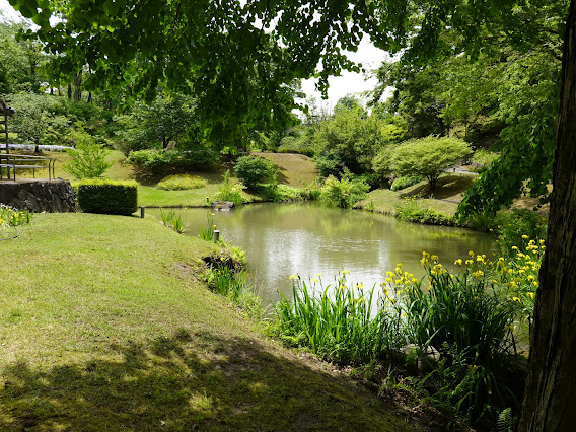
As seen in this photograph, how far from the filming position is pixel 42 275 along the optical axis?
16.7ft

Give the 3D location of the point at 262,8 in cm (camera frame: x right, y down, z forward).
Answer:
(-21, -171, 319)

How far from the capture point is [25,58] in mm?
33300

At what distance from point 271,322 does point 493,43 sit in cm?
608

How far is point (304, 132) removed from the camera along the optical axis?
42.9 metres

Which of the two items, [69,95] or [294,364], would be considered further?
[69,95]

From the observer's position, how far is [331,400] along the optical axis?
3006 mm

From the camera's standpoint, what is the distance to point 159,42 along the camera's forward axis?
296cm

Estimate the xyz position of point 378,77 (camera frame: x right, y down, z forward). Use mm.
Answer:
(3952, -6019, 16716)

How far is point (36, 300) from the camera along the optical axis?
422 cm

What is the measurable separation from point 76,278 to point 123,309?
132 cm

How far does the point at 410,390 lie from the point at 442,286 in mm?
1229

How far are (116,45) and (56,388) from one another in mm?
2376

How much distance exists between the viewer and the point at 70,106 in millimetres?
33991

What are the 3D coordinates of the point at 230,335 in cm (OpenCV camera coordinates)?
(-62, 130, 423)

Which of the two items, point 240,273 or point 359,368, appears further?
point 240,273

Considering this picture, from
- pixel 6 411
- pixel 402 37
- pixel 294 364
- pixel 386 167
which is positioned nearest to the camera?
pixel 6 411

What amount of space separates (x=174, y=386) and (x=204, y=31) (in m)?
2.91

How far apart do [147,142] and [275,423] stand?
94.9 ft

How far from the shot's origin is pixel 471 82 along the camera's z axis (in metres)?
9.07

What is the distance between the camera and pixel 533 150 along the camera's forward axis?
15.5ft

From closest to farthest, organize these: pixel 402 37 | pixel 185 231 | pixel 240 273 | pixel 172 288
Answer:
pixel 402 37, pixel 172 288, pixel 240 273, pixel 185 231

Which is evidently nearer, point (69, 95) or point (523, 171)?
point (523, 171)
